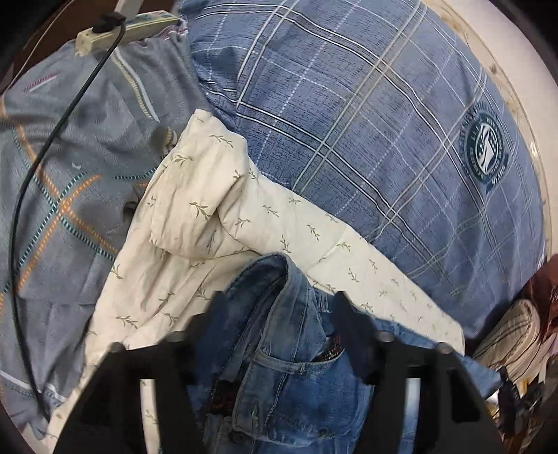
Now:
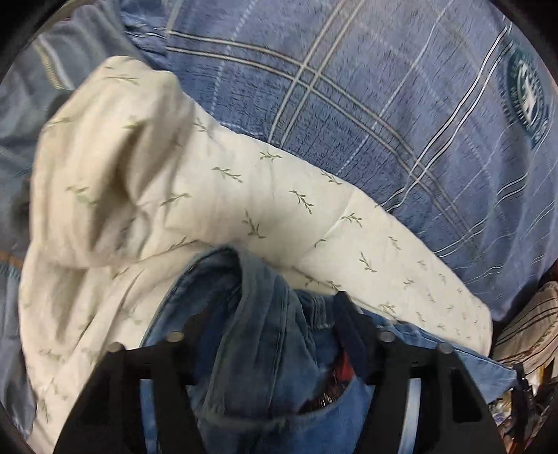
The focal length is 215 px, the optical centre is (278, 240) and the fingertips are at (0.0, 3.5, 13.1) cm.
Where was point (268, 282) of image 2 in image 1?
[299, 276]
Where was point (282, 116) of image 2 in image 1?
[304, 174]
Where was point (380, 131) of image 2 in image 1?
[366, 188]
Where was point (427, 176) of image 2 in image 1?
[397, 218]
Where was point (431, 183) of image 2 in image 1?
[401, 223]
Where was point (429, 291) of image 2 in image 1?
[401, 302]
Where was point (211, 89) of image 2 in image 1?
[259, 148]
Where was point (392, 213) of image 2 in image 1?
[372, 243]
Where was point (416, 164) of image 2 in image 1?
[390, 210]
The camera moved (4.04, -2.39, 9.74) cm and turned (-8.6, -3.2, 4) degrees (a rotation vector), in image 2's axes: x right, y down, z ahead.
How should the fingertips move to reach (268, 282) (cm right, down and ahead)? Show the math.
Same point in image 1: (299, 276)
Lens distortion: small
Without the rotation = (299, 276) rotated by (8.6, 3.2, -4) degrees = (312, 242)
Shift in x = 312 − 268 = 44 px
Pixels from centre = 312 − 278 = 34 px
Depth = (focal length × move right − pixels from centre × move ahead) / shift = (215 × 4.04 − 34 × 9.74) / 44 = (868.6 − 331.16) / 44 = 537.44 / 44 = 12.2 cm
Right of the camera = (x − centre x) × depth / focal length = (268 − 278) × 12.2 / 215 = -0.6 cm
Down from the camera = (y − centre y) × depth / focal length = (282 − 240) × 12.2 / 215 = 2.4 cm
From the fingertips = (right, down, depth) − fingertips = (-0.6, 2.4, 12.2) − (0.0, 3.5, 13.1) = (-0.6, -1.1, -0.9) cm
Between the fingers? maybe
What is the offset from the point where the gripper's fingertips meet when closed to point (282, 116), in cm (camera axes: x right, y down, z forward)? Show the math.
Same point in image 1: (304, 174)
Lens distortion: significant, but it mostly cancels in the depth
Without the rotation = (304, 174) rotated by (8.6, 3.2, -4) degrees = (312, 134)
Shift in x = 312 − 282 = 30 px
Pixels from centre = 312 − 278 = 34 px
Depth = (focal length × move right − pixels from centre × move ahead) / shift = (215 × 4.04 − 34 × 9.74) / 30 = (868.6 − 331.16) / 30 = 537.44 / 30 = 17.9 cm
Right of the camera ≈ 0.4 cm
Down from the camera ≈ -11.7 cm
From the fingertips = (right, down, depth) − fingertips = (0.4, -11.7, 17.9) − (0.0, 3.5, 13.1) = (0.4, -15.2, 4.8) cm
Between the fingers? no
